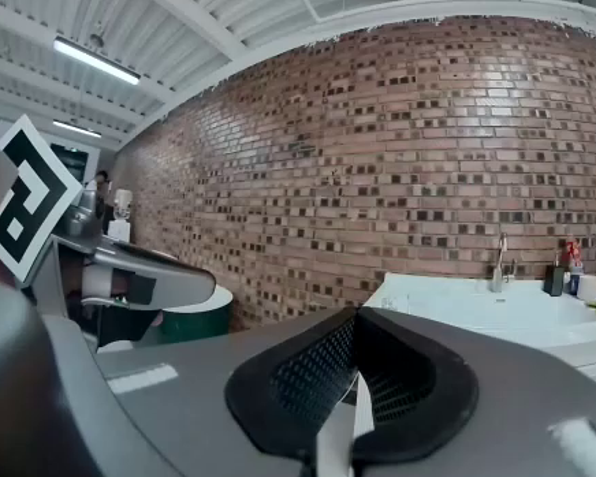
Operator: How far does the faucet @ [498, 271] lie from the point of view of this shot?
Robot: 0.59 m
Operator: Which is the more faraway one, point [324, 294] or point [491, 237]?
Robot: point [324, 294]
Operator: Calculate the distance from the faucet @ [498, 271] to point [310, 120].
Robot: 1.33 m
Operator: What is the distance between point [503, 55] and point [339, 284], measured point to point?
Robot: 1.66 m
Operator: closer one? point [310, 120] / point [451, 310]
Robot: point [451, 310]
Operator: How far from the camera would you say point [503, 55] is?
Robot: 0.48 m
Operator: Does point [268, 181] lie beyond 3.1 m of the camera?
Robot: no
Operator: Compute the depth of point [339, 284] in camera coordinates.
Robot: 1.09 m
